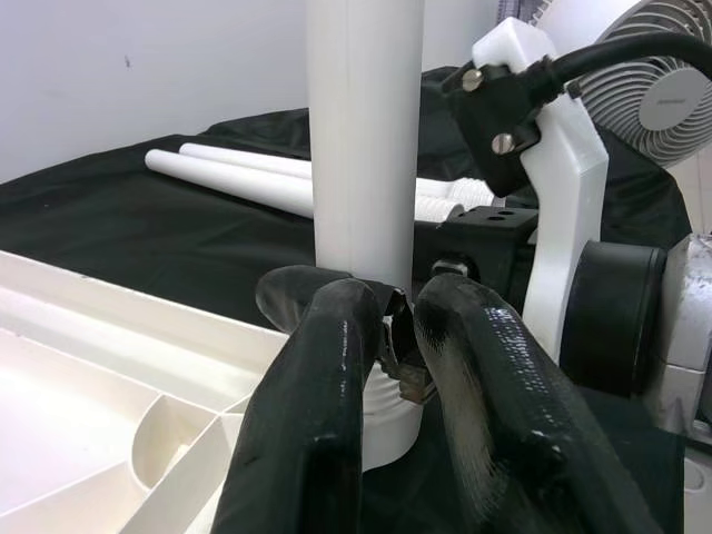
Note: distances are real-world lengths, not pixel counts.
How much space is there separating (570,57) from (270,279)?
0.12 metres

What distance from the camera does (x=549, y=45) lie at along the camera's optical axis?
0.479 ft

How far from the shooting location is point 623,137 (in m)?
0.42

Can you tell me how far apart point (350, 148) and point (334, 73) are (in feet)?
0.08

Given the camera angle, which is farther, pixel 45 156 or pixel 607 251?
pixel 45 156

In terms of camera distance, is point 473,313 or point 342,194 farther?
point 342,194

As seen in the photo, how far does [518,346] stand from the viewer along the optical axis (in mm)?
66

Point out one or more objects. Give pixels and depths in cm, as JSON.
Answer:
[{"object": "fan", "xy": [656, 77], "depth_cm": 38.7}]

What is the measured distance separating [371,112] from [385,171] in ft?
0.06

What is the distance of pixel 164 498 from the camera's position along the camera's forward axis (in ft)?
0.46

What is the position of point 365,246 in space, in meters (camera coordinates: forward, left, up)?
(0.156, -0.002, 0.007)

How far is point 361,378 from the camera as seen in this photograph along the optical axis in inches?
2.62

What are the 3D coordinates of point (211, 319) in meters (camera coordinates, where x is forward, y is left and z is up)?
(0.192, 0.063, -0.023)

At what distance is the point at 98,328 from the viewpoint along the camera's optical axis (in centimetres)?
23.2

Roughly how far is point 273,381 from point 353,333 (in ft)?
0.05

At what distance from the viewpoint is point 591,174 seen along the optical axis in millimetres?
131

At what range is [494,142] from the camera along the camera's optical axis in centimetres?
13.2

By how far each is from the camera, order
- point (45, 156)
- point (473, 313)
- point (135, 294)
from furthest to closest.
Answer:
1. point (45, 156)
2. point (135, 294)
3. point (473, 313)
